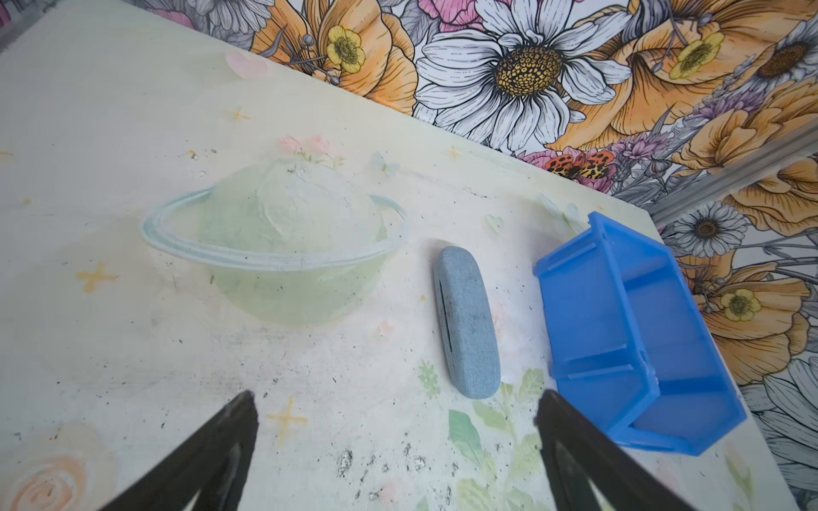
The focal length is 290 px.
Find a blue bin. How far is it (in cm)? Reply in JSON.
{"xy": [640, 371], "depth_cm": 27.6}
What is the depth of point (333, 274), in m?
0.315
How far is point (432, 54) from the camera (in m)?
0.446
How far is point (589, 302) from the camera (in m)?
0.352
